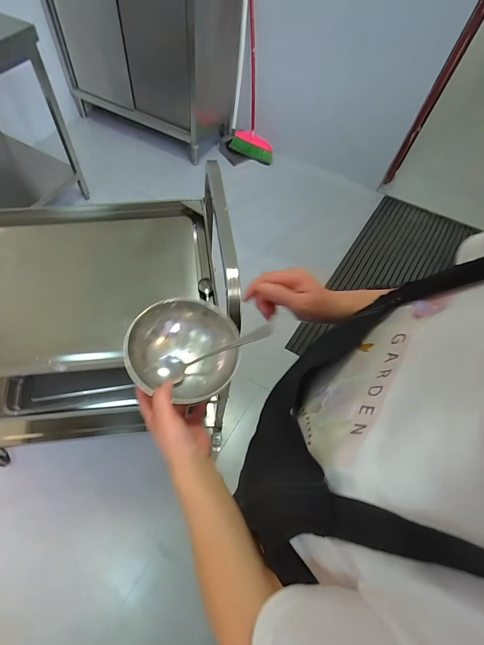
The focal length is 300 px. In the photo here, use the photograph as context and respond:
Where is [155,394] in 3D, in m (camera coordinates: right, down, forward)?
(-0.104, 0.089, 0.331)

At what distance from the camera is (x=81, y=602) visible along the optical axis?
0.894 metres

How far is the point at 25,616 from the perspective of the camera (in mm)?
822

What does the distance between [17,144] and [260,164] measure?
1634 mm

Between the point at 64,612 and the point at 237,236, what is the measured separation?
6.708 ft

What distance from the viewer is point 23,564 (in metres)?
0.906

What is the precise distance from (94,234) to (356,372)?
0.815m

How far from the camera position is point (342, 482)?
194 mm

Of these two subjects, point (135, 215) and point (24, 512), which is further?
point (24, 512)

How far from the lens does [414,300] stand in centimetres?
28.3

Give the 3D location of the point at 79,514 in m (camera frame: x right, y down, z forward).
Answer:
(-0.692, 0.822, 1.057)

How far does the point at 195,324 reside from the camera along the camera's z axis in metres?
0.424

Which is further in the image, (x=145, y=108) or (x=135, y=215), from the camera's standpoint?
(x=145, y=108)

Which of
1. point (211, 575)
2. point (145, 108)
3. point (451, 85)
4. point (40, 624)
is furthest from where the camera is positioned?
point (145, 108)

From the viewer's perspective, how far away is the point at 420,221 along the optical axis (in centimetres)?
211.0

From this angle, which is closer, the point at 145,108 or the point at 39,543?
the point at 39,543

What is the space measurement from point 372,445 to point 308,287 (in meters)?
0.230

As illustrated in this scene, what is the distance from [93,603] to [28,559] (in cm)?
31.1

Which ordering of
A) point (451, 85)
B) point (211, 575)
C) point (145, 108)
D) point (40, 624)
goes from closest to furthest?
point (211, 575)
point (40, 624)
point (451, 85)
point (145, 108)

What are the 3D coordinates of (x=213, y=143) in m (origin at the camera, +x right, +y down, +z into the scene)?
(-0.242, -1.266, 2.457)

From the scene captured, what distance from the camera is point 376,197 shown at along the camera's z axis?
2.317 metres

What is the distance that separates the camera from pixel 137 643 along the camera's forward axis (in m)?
0.875

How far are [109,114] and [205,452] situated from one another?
9.061 feet
